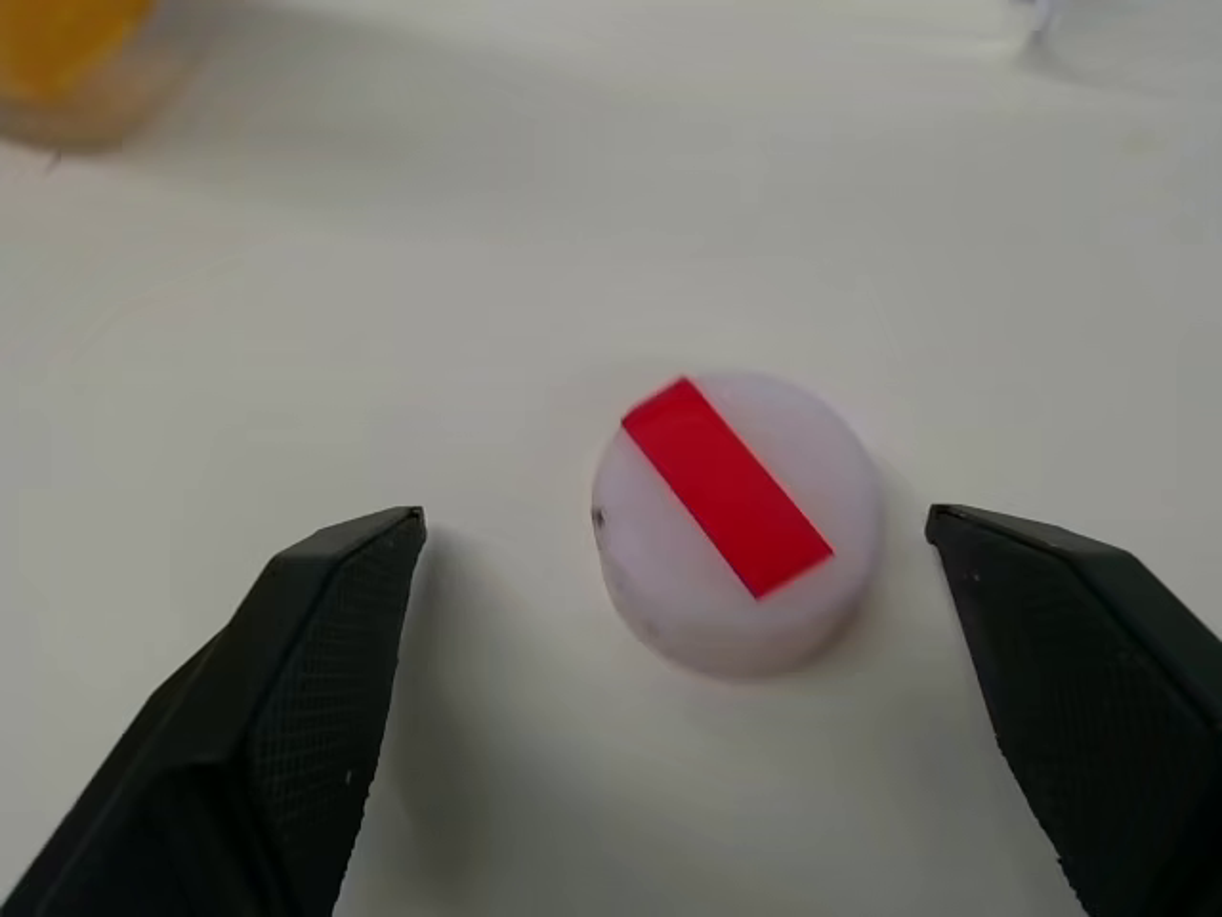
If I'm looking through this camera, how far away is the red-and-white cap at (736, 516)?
Approx. 0.093 meters
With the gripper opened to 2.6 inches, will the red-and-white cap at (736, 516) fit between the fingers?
Yes
